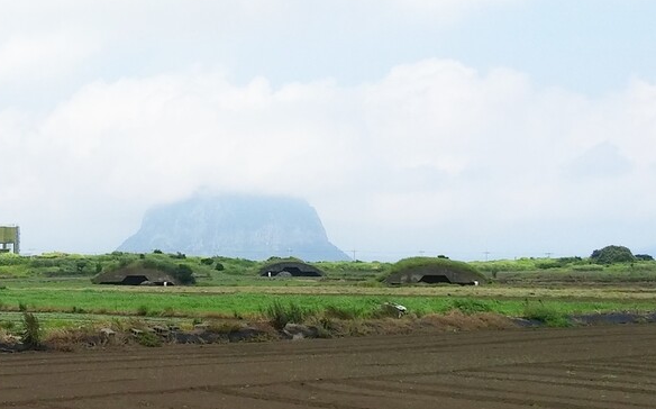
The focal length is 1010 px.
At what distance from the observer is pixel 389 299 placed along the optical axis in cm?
4169

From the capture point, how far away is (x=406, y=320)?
28262 millimetres

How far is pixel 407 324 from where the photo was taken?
28.1 meters

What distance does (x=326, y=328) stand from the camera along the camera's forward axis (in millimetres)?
26329

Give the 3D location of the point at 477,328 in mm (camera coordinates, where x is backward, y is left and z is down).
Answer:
(-28342, -4244, 3520)

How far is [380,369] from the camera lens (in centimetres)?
1806

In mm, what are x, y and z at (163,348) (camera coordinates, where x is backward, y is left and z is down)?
(-22491, 3600, 3175)

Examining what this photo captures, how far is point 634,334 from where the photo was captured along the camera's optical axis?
26435 millimetres

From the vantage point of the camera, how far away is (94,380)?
16341 mm

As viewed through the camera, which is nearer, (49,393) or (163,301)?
(49,393)

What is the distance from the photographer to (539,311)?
30.5m

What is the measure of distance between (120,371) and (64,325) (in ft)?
25.7

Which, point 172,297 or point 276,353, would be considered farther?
point 172,297

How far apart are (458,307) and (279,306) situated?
28.0 feet

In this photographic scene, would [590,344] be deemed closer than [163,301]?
Yes

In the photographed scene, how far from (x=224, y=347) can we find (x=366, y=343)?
347 cm

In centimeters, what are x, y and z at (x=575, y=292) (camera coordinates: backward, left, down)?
(-4951, -1233, 440)

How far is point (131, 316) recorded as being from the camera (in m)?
29.8

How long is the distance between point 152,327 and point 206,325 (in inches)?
78.3

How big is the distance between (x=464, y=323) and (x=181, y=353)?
387 inches

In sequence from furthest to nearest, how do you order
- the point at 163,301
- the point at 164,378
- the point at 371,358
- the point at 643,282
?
1. the point at 643,282
2. the point at 163,301
3. the point at 371,358
4. the point at 164,378

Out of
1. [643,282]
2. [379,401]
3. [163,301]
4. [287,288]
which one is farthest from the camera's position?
[643,282]

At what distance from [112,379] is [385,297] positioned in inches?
1132
